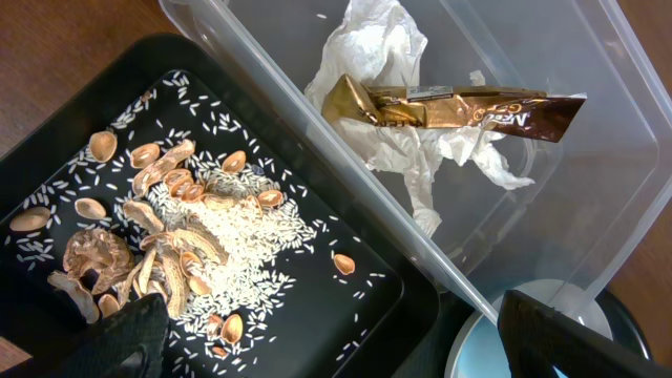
distance camera point (407, 181)
Looking through the camera, point (407, 181) is about 0.241 m away.
Find out if point (652, 74) is farther than 0.5 m from the camera
Yes or no?
no
Find the depth of point (647, 263).
The camera is separated from point (647, 263) by 0.379 m.
Estimate depth: point (540, 294).
Point (540, 294) is at a depth of 0.229 m.
So how far is point (540, 294) from point (142, 190)?
The direct distance between point (540, 294) and point (142, 190) works out to 0.278 m.
Camera distance of point (456, 139)?
The image puts point (456, 139) at a depth of 0.258 m.
What's the depth of point (68, 336) in this frame?
Looking through the camera, point (68, 336) is about 0.214 m away.
How much distance lies between point (456, 139) and point (647, 263), point to point?
The vector from point (456, 139) to point (647, 263) has a length of 0.309 m.
